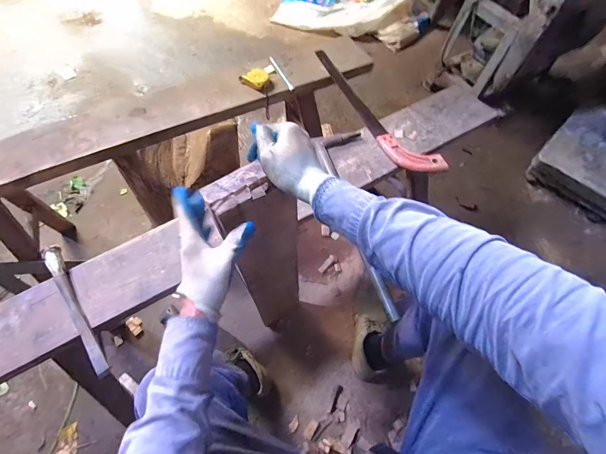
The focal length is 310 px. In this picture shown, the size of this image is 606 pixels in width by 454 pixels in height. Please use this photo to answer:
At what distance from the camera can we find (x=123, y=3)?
194.4 centimetres

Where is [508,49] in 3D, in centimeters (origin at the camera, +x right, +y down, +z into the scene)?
(69.5, -60.6, 110.2)

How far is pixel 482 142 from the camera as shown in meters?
1.277

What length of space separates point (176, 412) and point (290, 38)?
181.3 cm

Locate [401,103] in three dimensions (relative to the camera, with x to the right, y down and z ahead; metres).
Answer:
(0.420, -0.539, 1.380)

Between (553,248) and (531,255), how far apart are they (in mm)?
1138

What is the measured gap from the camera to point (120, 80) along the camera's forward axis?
1.543 metres

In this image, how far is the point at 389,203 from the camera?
13.79 inches

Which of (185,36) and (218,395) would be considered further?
(185,36)

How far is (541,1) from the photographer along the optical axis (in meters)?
0.958

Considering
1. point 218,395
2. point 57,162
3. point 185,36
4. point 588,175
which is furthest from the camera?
point 185,36

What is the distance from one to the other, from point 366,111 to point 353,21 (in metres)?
1.187

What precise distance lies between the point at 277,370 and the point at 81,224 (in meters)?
0.888

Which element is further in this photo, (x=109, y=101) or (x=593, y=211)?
(x=109, y=101)

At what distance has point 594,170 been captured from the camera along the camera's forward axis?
3.522 feet

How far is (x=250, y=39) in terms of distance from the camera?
65.80 inches

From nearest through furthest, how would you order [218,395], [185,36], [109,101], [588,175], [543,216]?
[218,395] < [588,175] < [543,216] < [109,101] < [185,36]

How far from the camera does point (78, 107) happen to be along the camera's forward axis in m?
1.421

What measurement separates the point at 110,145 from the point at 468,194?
3.953 feet

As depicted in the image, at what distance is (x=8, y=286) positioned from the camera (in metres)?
0.782

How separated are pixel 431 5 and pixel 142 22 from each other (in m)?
1.655

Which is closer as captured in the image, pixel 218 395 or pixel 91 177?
pixel 218 395

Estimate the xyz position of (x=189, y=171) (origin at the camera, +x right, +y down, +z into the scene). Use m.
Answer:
(-0.335, -0.164, 0.898)
